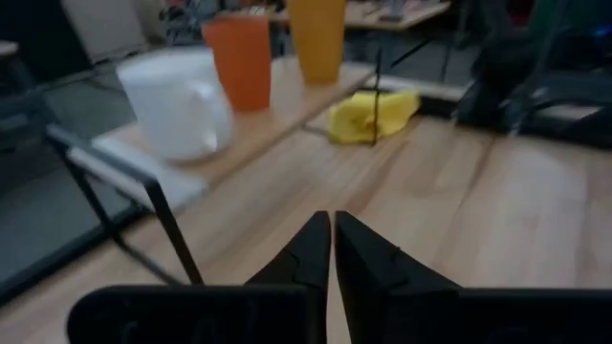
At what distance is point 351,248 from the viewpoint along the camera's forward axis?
83 mm

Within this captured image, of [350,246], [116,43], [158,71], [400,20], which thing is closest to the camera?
[350,246]

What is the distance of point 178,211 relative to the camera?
260 mm

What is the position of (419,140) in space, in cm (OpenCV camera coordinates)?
(21.4, -6.6, 59.5)

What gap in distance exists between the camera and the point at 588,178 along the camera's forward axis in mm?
465

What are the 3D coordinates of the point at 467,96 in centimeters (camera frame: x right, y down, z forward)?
(31.8, -15.7, 61.6)

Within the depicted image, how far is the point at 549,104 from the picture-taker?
0.598m

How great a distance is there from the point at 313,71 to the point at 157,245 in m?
0.335

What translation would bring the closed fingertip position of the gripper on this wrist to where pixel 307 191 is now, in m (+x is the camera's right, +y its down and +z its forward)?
(-0.011, 0.007, 0.387)

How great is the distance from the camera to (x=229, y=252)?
1.331 ft

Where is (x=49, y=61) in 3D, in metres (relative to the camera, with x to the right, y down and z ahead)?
(-2.226, -0.979, 2.635)

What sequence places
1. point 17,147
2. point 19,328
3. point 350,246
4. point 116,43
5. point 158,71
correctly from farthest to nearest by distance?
point 116,43 > point 17,147 > point 19,328 > point 158,71 > point 350,246

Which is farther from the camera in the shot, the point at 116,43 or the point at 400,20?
the point at 116,43

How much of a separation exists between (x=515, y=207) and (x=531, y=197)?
3.7cm

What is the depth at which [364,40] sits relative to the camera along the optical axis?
2.481m

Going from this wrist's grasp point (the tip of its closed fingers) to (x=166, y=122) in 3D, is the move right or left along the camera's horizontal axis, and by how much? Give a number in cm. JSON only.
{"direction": "left", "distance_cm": 13.6}

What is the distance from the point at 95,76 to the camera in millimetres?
3613

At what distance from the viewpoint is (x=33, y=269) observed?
0.391 m

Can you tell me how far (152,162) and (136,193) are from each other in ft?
0.180

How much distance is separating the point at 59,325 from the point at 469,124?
0.712 meters

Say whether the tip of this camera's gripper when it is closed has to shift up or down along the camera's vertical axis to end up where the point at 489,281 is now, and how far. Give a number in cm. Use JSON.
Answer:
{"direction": "down", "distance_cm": 9.8}

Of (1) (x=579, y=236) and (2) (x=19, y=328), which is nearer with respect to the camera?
(2) (x=19, y=328)

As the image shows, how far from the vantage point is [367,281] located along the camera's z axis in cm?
7.1

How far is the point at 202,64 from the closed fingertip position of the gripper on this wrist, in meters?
0.221

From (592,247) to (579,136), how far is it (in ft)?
0.873

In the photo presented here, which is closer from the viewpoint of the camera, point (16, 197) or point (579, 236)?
point (579, 236)

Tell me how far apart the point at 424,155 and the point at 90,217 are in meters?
1.954
